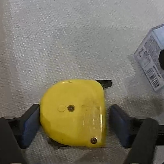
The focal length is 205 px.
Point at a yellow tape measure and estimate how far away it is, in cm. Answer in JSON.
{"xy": [73, 115], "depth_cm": 13.0}
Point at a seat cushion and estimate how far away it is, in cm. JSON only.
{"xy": [70, 21], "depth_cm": 20.6}
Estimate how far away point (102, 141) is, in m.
0.12
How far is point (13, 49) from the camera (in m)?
0.18
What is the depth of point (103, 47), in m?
0.19
